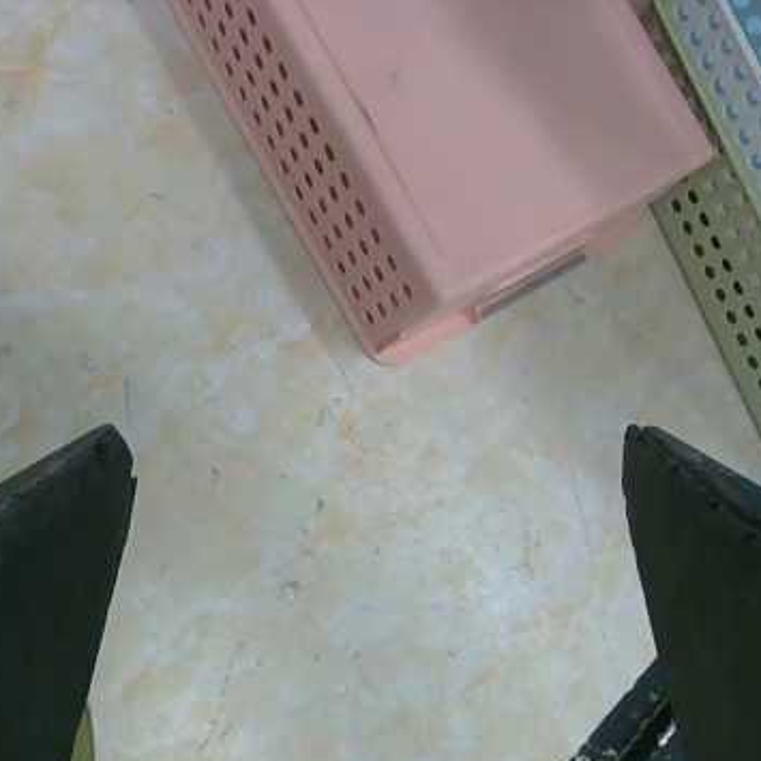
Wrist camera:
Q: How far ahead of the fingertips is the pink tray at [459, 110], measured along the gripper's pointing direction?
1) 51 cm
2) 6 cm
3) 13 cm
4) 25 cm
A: 4
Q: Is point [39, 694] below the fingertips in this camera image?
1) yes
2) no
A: 1
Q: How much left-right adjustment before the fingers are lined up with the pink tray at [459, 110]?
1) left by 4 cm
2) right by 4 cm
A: 2
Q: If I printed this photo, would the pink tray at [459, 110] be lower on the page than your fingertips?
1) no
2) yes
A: 1
